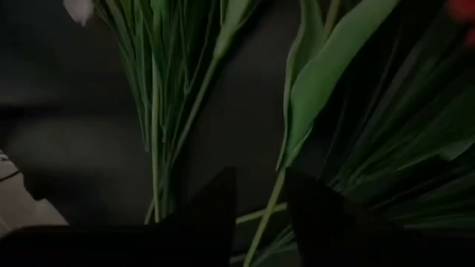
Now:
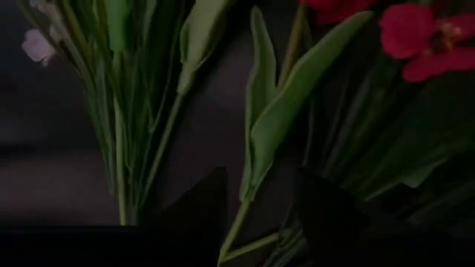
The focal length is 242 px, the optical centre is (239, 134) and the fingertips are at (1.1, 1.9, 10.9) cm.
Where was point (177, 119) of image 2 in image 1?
[211, 82]
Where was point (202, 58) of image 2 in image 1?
[241, 22]
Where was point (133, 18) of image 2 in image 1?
out of view
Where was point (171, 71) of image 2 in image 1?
[208, 34]
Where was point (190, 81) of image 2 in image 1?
[226, 45]
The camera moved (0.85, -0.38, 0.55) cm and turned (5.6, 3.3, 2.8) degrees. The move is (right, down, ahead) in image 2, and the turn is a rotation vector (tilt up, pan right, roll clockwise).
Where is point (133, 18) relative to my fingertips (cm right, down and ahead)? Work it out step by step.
Same point in image 1: out of view, so can't triangulate
Estimated depth ≈ 14.3 cm
Right of the camera = (x - centre x) · depth / focal length = (133 - 239) · 14.3 / 242 = -6.3 cm
Down from the camera = (y - centre y) · depth / focal length = (18 - 134) · 14.3 / 242 = -6.9 cm
From the fingertips = (right, down, depth) - fingertips = (-6.3, -6.9, 14.3) - (1.1, 1.9, 10.9) = (-7.4, -8.8, 3.4) cm
If I closed now, would that point be between the fingertips? no
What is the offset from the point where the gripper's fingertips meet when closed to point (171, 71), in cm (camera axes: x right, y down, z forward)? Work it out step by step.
Same point in image 1: (208, 34)
Lens distortion: small, but the point shifts too little to triangulate reliably
Estimated depth ≈ 15.5 cm
Right of the camera = (x - centre x) · depth / focal length = (171 - 239) · 15.5 / 242 = -4.4 cm
Down from the camera = (y - centre y) · depth / focal length = (71 - 134) · 15.5 / 242 = -4.0 cm
From the fingertips = (right, down, depth) - fingertips = (-4.4, -4.0, 15.5) - (1.1, 1.9, 10.9) = (-5.5, -5.9, 4.6) cm
If I closed now, would that point be between the fingertips? no
